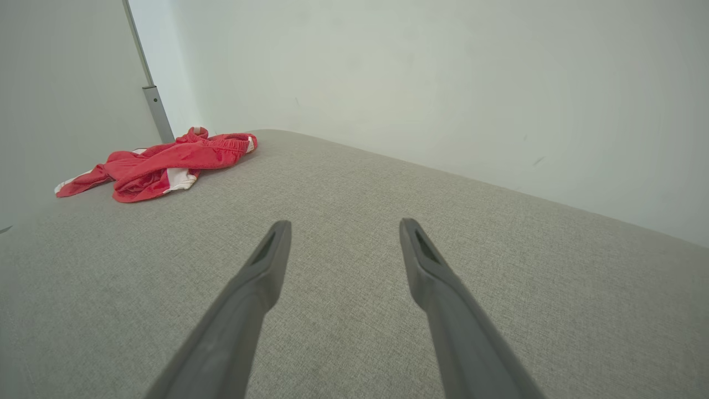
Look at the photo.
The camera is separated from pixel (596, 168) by 0.43 m.
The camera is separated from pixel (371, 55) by 0.56 m.
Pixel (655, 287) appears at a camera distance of 0.21 m.
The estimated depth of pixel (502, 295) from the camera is 0.21 m.
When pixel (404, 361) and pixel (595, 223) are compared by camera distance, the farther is pixel (595, 223).
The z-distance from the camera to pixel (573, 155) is 0.44 m.
